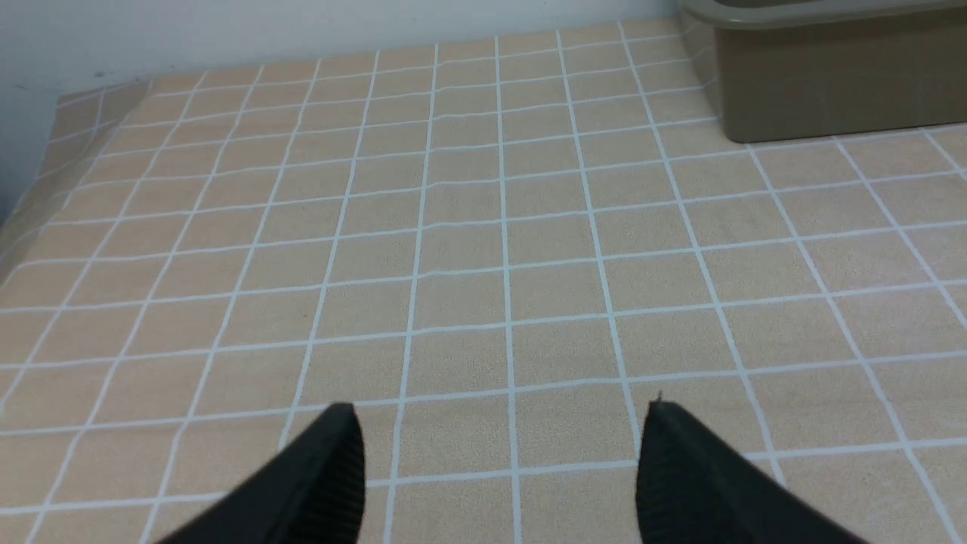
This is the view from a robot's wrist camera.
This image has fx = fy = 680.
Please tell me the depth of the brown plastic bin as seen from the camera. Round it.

The depth is 0.35 meters.

